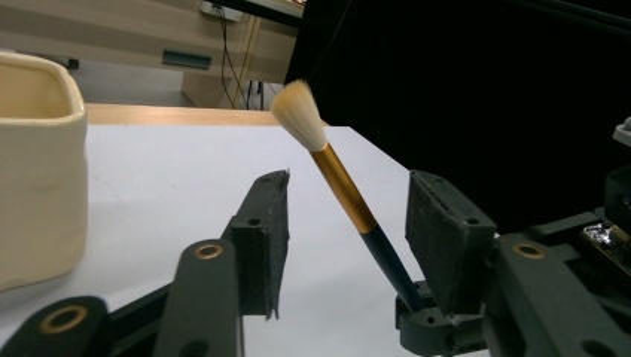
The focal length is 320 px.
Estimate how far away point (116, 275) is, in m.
0.211
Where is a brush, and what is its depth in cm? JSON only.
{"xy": [295, 107], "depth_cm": 8.5}
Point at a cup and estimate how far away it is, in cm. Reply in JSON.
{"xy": [42, 106], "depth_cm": 19.5}
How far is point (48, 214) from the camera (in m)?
0.165
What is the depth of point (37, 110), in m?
0.196
